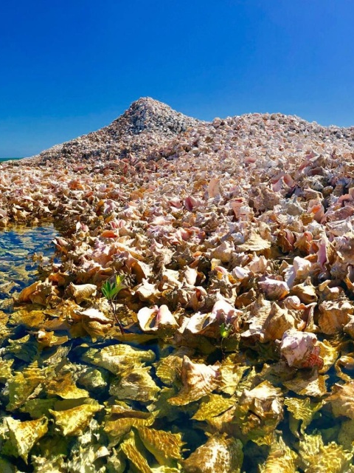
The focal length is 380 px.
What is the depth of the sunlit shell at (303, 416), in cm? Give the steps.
Edge pixels: (283, 403), (323, 403)
True size ≈ 20.6 cm
Size in the image = 323 − 283 = 40 px
Depth = focal length × true size ÷ size in the image = 380 × 20.6 ÷ 40 = 195.7 cm
